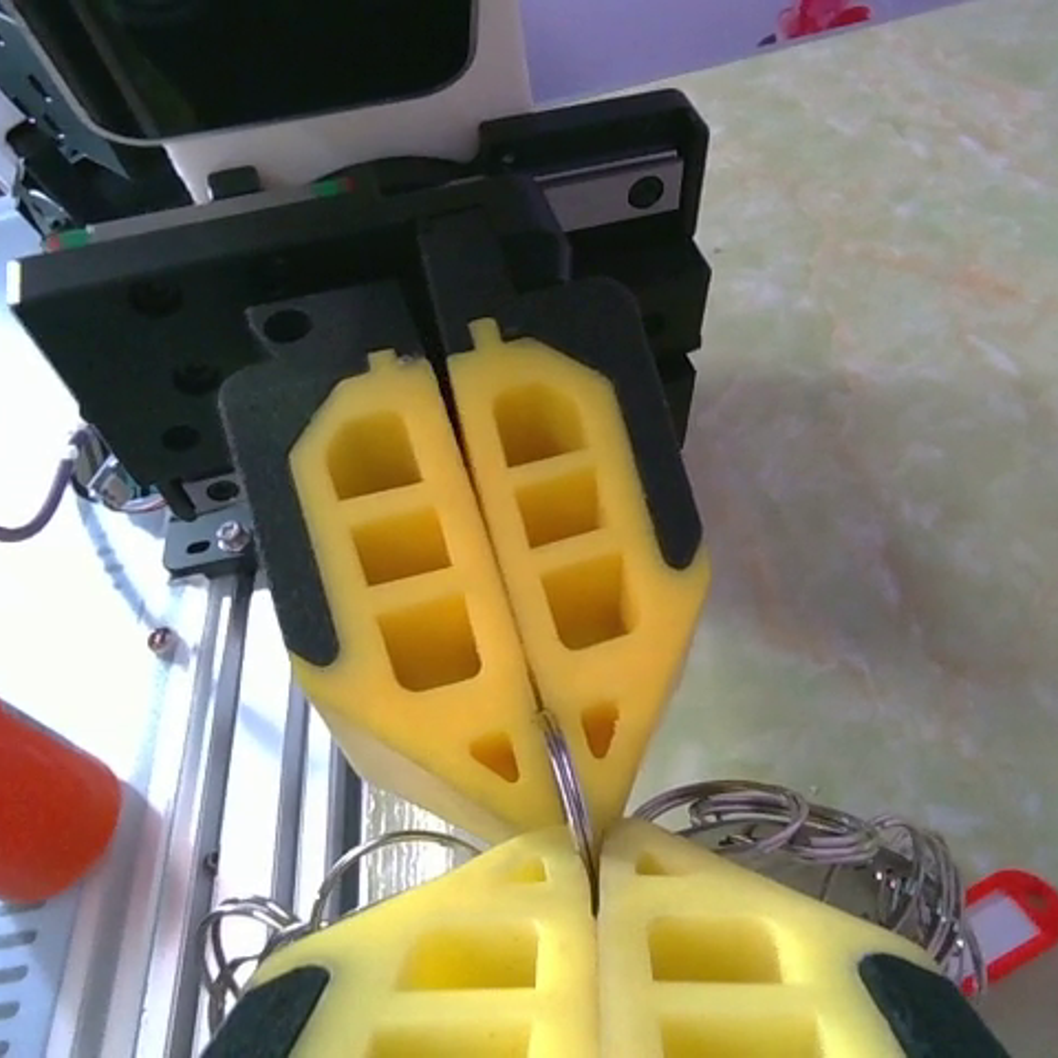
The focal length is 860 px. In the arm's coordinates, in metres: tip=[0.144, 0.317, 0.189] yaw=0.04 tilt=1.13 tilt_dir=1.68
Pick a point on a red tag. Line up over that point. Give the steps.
Red tag: at (1006, 913)
Going straight down, the gripper lands: below the picture
Gap right in the picture ≈ 0.086 m
Gap up in the picture ≈ 0.035 m
Picture right, in the arm's axes = (cos(yaw), sin(yaw)) = (cos(0.04), sin(0.04)) = (0.999, 0.040)
Picture up, in the arm's axes = (-sin(yaw), cos(yaw)) = (-0.040, 0.999)
Move = gap right × picture right + gap up × picture up = 0.086 × (0.999, 0.040) + 0.035 × (-0.040, 0.999) = (0.085, 0.038) m
New position = tip + move = (0.144, 0.317) + (0.085, 0.038) = (0.229, 0.355) m
Length of the move = √(0.085² + 0.038²) = 0.093 m
Lined up before moving (within 0.02 m)? 0.093 ≥ 0.02, so no
